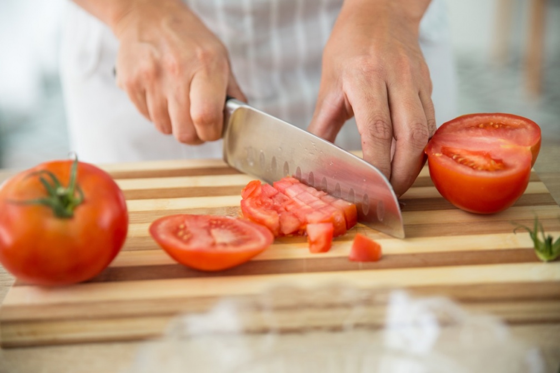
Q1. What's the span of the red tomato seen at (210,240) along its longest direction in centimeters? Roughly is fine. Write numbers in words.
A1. eight centimetres

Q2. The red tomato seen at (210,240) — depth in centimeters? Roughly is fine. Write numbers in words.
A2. fifty-eight centimetres

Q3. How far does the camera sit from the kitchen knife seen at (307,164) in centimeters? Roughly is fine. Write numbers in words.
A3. sixty-seven centimetres

